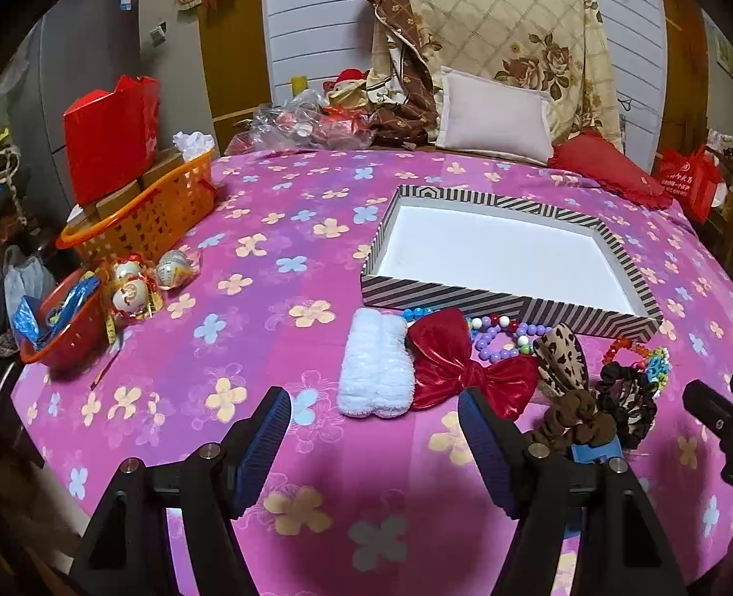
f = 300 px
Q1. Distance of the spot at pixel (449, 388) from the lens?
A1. 7.8 inches or so.

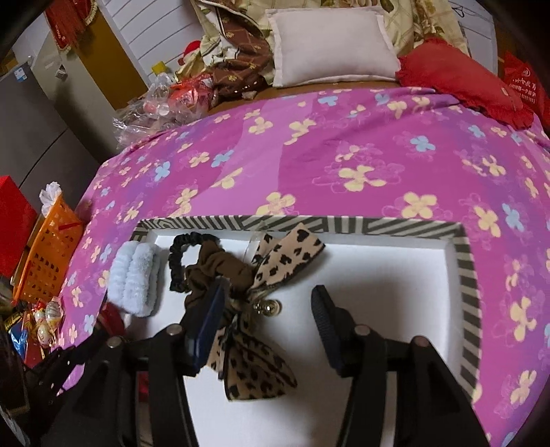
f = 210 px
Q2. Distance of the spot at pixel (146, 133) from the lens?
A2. 22.2 inches or so.

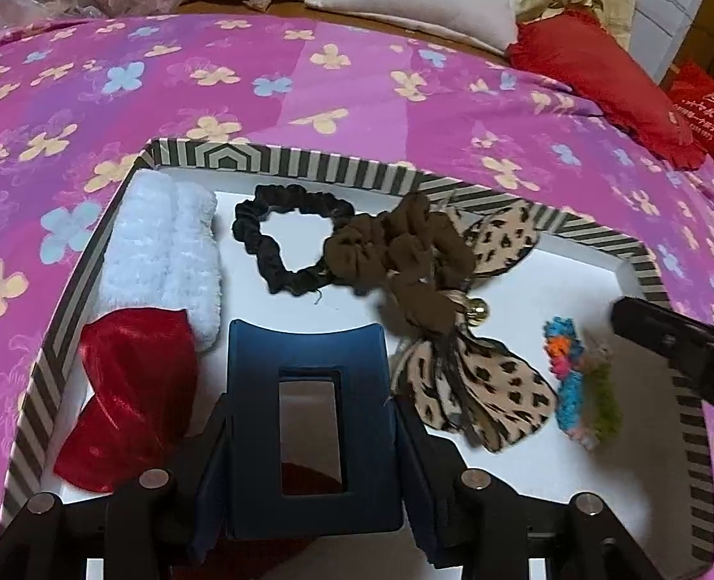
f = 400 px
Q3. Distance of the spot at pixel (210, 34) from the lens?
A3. 13.8 inches or so.

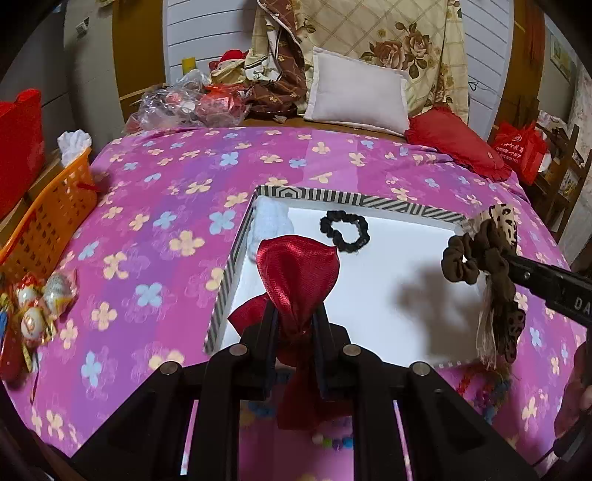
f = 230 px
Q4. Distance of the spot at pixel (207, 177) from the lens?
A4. 14.8 inches or so.

